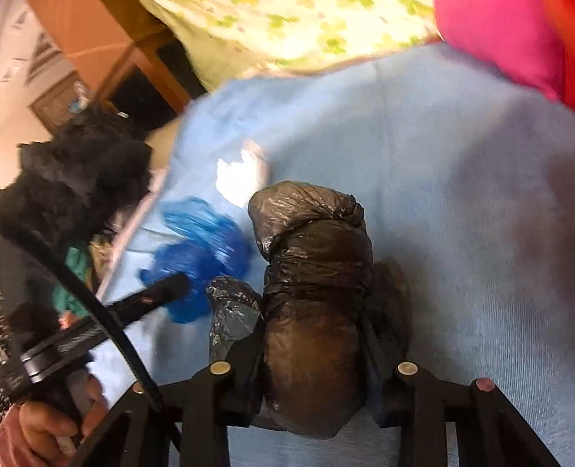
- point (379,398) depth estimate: 6.6 centimeters
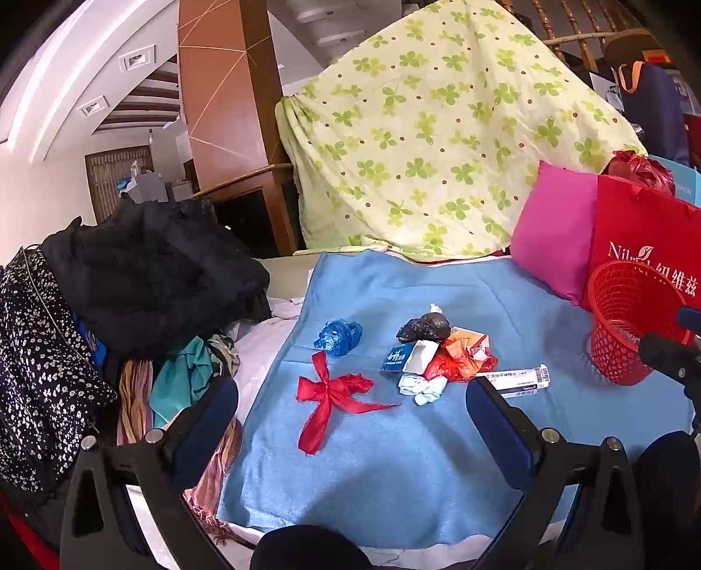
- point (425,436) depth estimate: 34.1 centimeters
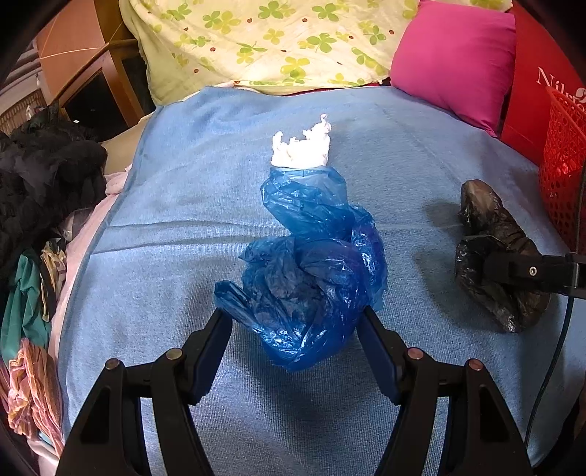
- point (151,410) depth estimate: 11.4 centimeters
